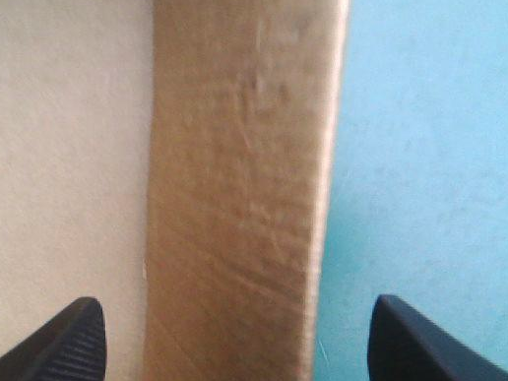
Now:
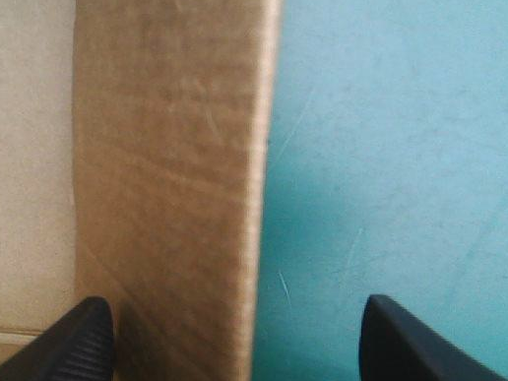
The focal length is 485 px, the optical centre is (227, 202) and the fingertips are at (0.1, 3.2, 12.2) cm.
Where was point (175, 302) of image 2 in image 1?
out of view
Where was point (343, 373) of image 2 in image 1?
out of view
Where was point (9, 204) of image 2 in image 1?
[78, 274]
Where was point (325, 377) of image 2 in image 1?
out of view
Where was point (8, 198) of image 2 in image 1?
[78, 269]
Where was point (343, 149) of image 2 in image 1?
[377, 226]
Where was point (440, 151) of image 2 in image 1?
[468, 228]
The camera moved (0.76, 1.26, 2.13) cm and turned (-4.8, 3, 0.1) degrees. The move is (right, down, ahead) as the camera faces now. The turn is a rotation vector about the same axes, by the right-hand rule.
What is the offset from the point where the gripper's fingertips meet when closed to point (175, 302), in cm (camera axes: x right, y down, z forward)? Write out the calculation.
Match in image 1: out of view, so can't triangulate
Depth by eye ≈ 10.3 cm
Right of the camera = (x − centre x) × depth ÷ focal length = (175 − 227) × 10.3 ÷ 485 = -1.1 cm
Down from the camera = (y − centre y) × depth ÷ focal length = (302 − 202) × 10.3 ÷ 485 = 2.1 cm
Offset = (right, down, depth) − fingertips = (-1.1, 2.1, 10.3) − (0.1, 3.2, 12.2) = (-1.2, -1.1, -1.9) cm
Would closing now pinch that exact spot? maybe
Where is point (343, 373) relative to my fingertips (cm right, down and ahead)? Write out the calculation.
Match in image 1: out of view, so can't triangulate
Depth by eye ≈ 19.4 cm
Right of the camera = (x − centre x) × depth ÷ focal length = (343 − 227) × 19.4 ÷ 485 = 4.6 cm
Down from the camera = (y − centre y) × depth ÷ focal length = (373 − 202) × 19.4 ÷ 485 = 6.8 cm
Offset = (right, down, depth) − fingertips = (4.6, 6.8, 19.4) − (0.1, 3.2, 12.2) = (4.5, 3.6, 7.2) cm
Would closing now pinch that exact spot? no
